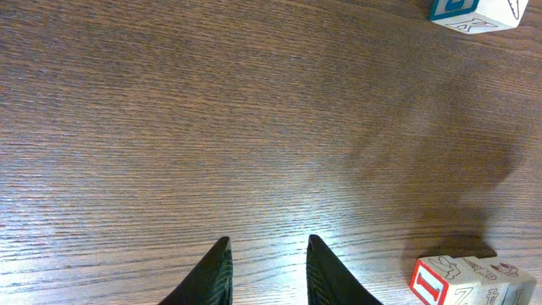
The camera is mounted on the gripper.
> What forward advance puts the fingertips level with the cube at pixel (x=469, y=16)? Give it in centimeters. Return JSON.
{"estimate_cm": 8.5}
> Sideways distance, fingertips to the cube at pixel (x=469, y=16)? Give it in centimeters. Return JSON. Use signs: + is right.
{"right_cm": 10.2}
